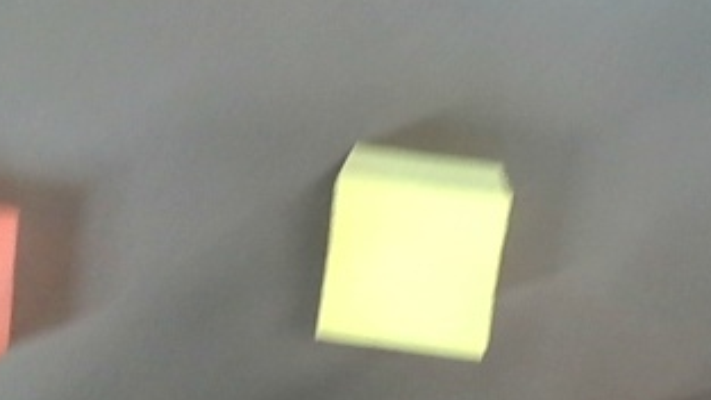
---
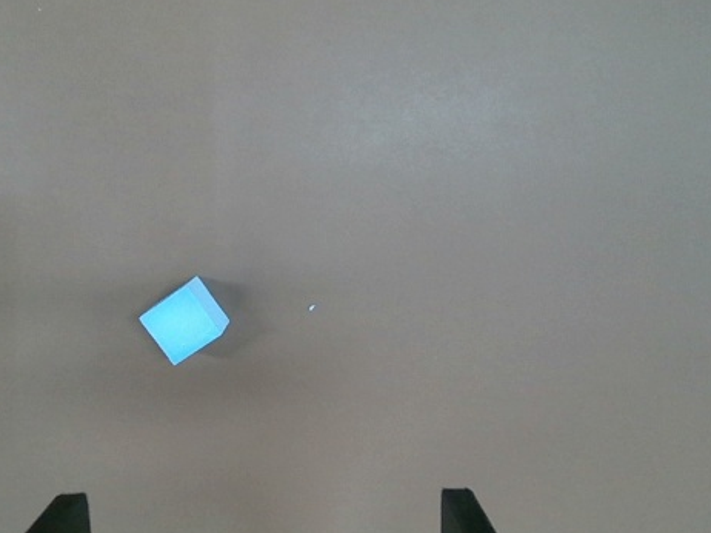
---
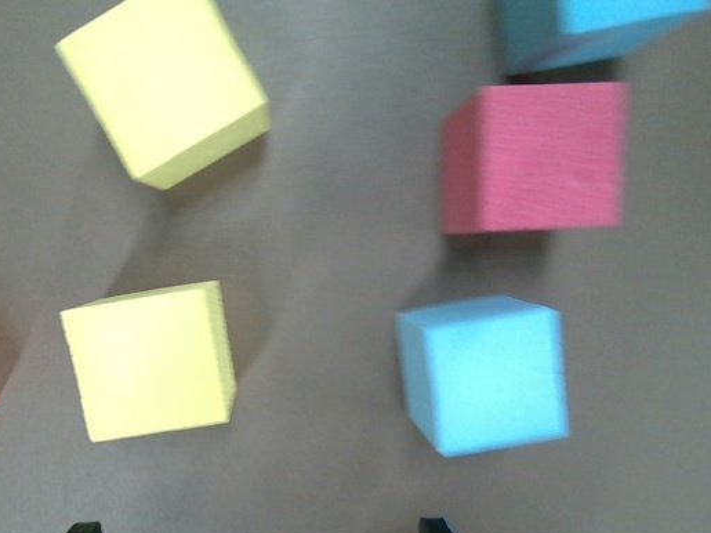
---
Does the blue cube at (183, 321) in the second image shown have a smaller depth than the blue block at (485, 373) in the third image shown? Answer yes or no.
No.
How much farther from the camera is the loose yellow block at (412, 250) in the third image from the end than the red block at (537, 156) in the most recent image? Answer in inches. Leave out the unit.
3.5
